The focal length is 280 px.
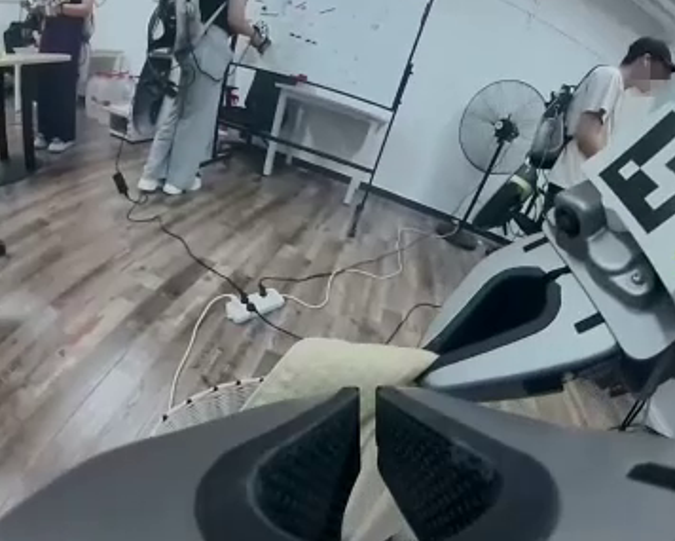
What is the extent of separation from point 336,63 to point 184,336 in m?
1.750

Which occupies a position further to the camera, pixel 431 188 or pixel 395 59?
pixel 431 188

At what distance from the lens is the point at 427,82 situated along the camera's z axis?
2.137 meters

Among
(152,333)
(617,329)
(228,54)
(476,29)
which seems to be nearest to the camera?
(617,329)

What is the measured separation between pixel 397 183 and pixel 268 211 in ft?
4.647

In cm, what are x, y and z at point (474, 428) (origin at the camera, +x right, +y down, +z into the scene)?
(3.7, 4.4, 6.9)

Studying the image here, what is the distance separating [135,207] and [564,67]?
3525 mm

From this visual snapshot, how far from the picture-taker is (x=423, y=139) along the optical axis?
2398mm

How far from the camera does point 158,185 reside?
1.648 meters

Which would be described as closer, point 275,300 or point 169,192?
point 275,300

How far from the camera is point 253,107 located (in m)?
2.409

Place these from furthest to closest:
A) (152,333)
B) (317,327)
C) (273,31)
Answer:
(273,31)
(317,327)
(152,333)

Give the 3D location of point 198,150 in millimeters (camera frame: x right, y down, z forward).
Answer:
(-876, -727, 1614)

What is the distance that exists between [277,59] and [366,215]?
132.8 cm

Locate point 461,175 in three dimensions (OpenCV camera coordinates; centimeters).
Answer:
(118.0, -90.3, 248.3)

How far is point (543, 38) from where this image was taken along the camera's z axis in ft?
5.572

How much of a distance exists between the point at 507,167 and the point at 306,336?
2124 mm

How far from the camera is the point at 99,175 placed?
1.591 metres

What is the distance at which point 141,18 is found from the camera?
7.126 ft

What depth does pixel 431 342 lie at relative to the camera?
166 millimetres

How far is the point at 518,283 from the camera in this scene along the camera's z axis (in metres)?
0.153

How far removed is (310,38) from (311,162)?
1327 mm

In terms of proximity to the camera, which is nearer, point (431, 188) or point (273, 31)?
point (273, 31)
